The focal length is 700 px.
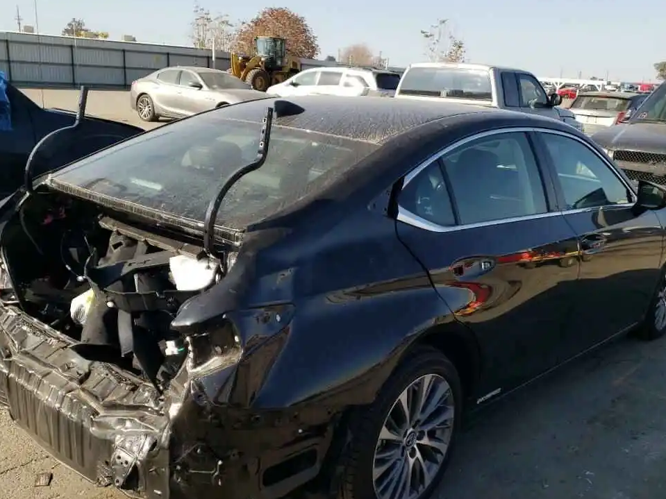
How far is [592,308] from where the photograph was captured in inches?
156

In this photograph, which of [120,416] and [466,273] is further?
[466,273]

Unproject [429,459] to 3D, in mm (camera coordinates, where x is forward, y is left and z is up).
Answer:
(3044, -425, -922)

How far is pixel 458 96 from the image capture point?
12319mm

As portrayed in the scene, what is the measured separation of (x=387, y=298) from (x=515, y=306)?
920 mm

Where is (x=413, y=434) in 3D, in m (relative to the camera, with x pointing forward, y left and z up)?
(2.90, -0.34, -0.77)

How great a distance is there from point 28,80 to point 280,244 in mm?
36054

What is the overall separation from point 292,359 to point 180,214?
32.8 inches

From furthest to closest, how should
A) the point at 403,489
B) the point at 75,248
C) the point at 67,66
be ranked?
the point at 67,66, the point at 75,248, the point at 403,489

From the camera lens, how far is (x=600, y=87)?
4740 cm

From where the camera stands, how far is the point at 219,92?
1774cm

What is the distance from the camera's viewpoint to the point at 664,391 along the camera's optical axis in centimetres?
440

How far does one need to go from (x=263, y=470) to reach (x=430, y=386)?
2.94 feet

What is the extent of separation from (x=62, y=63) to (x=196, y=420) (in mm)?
36943

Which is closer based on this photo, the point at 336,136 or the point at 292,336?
the point at 292,336

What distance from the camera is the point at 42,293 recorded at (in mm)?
3306

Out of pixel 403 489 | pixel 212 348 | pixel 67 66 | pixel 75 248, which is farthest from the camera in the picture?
pixel 67 66

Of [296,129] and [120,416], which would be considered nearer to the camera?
[120,416]

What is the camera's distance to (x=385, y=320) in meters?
2.61

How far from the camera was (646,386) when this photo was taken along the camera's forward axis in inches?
175

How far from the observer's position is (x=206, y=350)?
2.26 m

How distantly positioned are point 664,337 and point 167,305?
416 centimetres

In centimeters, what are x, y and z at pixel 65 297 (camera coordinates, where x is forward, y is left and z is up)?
(334, 127, -23)
